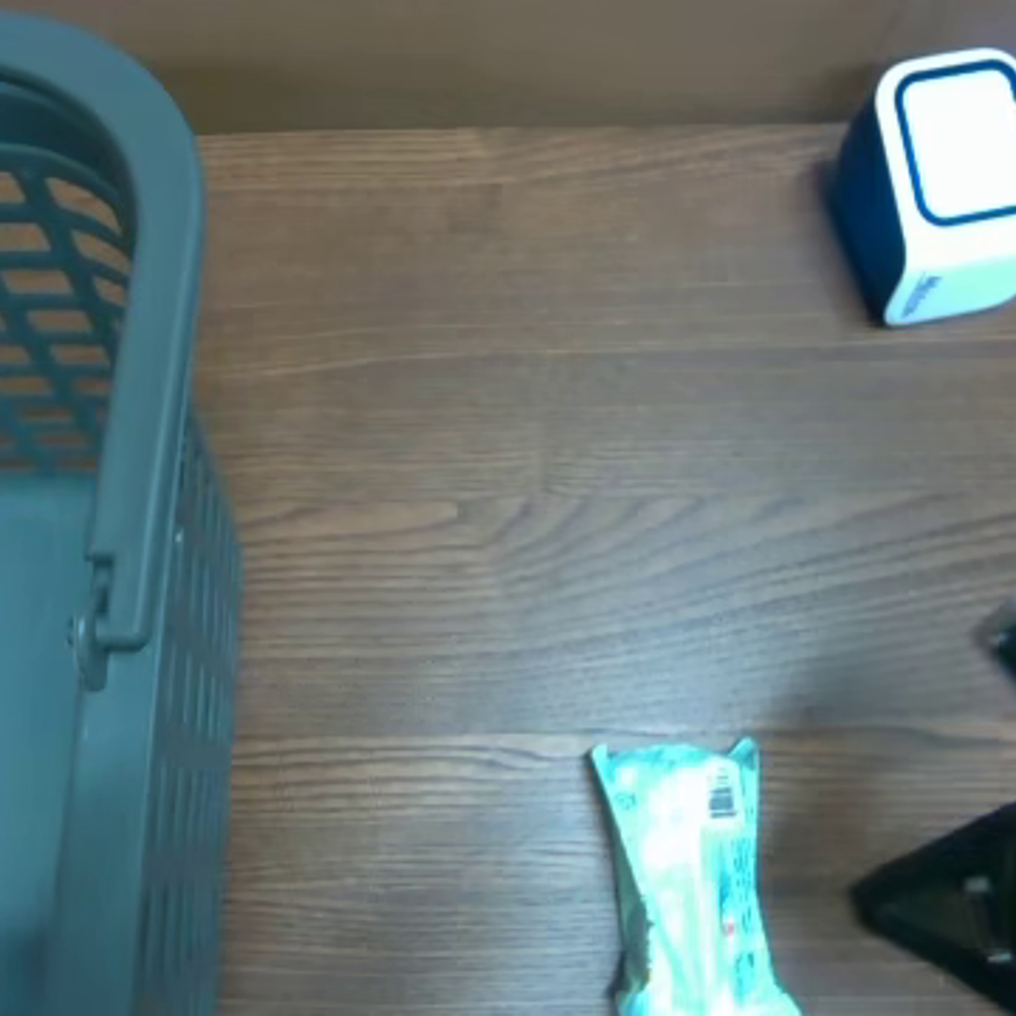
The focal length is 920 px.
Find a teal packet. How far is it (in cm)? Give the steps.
Position in the image: (678, 791)
Edges: (615, 888), (756, 874)
Size in pixels = sqrt((756 - 615)^2 + (888 - 874)^2) = 142 px
Physical size: about 6.3 cm
Depth = focal length * physical size / size in pixels = 920 * 6.3 / 142 = 40.8 cm
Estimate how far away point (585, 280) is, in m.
0.54
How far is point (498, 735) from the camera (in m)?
0.46
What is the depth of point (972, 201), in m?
0.48
